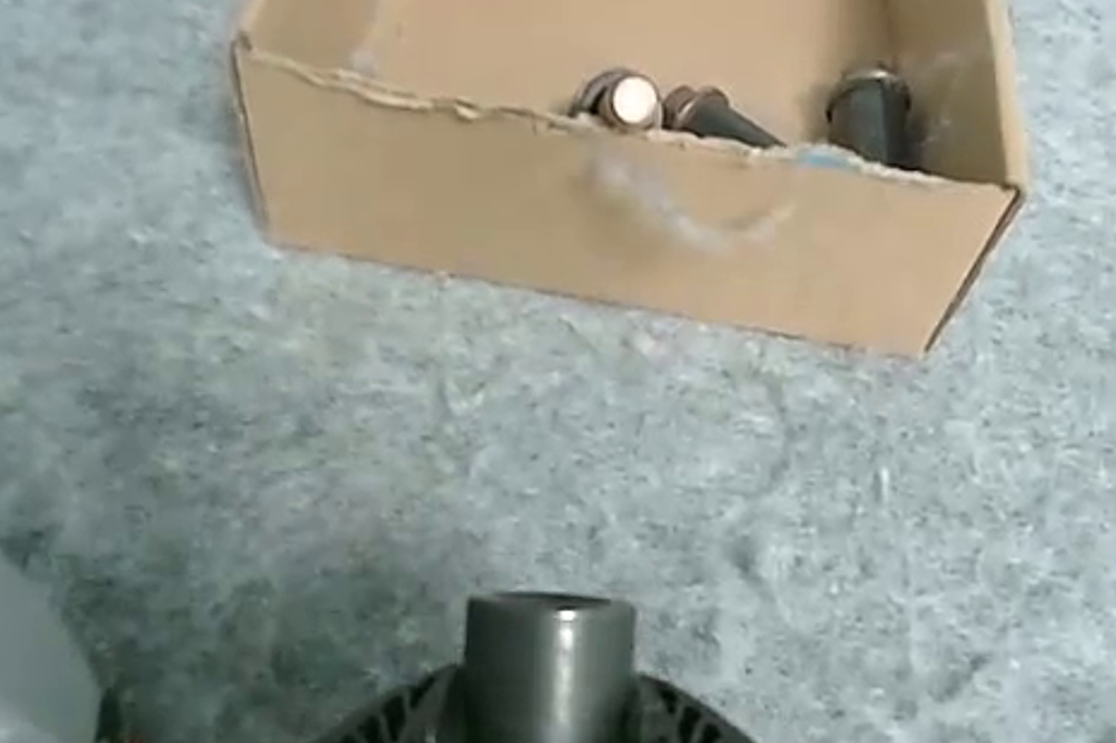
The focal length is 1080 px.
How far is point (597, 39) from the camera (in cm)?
29.0
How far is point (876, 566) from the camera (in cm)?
21.2
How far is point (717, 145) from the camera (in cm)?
20.0
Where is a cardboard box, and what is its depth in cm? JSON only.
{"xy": [414, 51], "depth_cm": 27.7}
